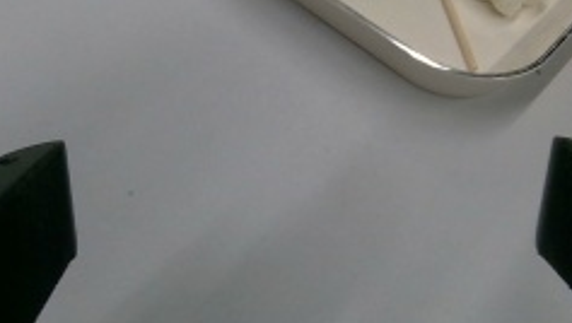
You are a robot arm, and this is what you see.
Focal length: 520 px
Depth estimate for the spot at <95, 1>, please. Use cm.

~18.0 cm

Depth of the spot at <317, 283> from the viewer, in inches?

~5.4 in

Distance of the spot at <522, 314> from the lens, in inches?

~5.4 in

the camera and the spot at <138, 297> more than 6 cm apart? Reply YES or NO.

YES

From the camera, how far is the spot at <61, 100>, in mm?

~156 mm

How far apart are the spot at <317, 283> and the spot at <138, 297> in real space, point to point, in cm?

~4.5 cm

